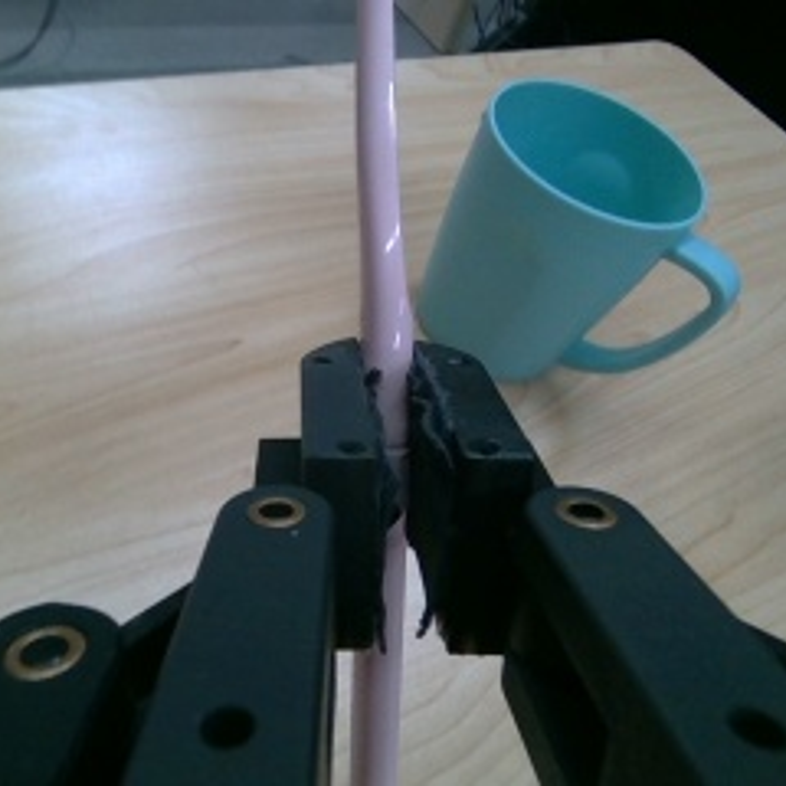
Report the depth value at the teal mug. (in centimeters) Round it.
I'd say 26 cm.
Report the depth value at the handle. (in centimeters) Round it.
I'd say 26 cm.
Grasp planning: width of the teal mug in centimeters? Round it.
Close to 11 cm.
